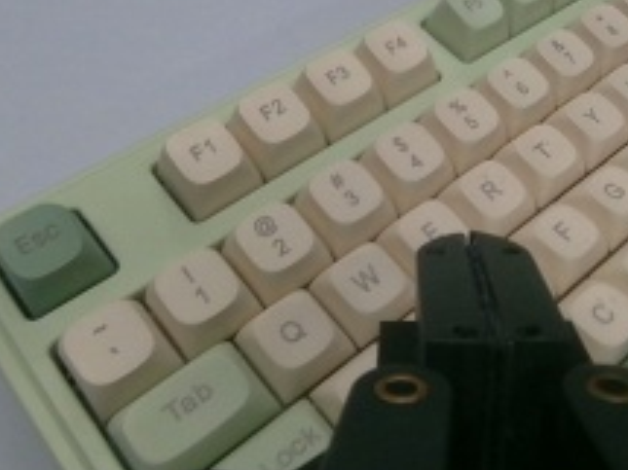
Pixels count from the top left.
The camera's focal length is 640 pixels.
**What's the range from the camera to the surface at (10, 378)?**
approx. 13.0 centimeters

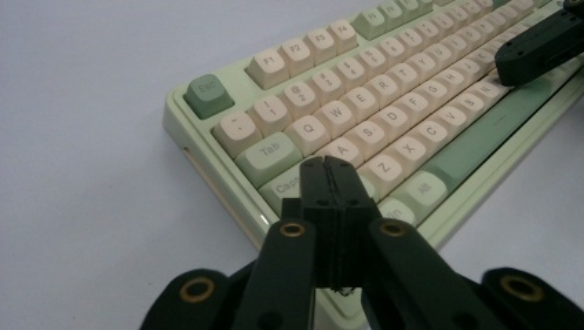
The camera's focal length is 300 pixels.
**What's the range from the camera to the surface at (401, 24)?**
approx. 21.0 centimeters

